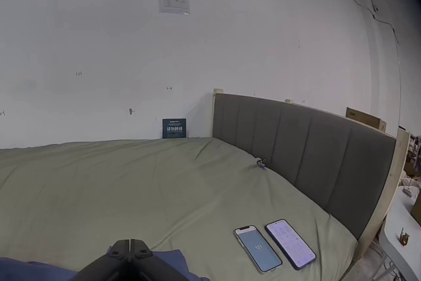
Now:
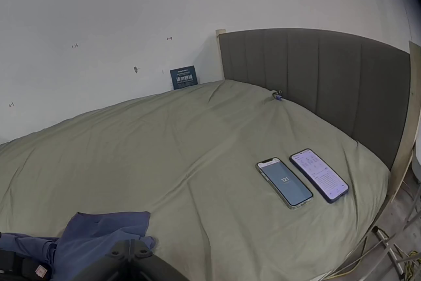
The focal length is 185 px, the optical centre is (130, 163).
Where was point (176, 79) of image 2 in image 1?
[166, 128]
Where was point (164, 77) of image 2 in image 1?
[156, 124]
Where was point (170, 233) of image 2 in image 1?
out of view
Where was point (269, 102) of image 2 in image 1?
[253, 169]
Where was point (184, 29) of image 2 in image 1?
[185, 82]
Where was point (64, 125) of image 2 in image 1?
[50, 150]
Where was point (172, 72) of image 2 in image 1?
[164, 121]
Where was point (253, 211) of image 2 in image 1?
[227, 274]
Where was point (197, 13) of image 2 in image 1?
[200, 69]
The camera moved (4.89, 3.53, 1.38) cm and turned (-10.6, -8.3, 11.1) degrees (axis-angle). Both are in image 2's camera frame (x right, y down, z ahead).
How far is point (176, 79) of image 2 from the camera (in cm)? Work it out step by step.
In image 1: (166, 128)
Lens distortion: too large to triangulate
Estimated depth ≈ 116.4 cm
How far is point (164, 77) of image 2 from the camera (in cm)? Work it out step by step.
In image 1: (156, 124)
Lens distortion: too large to triangulate
Estimated depth ≈ 115.8 cm
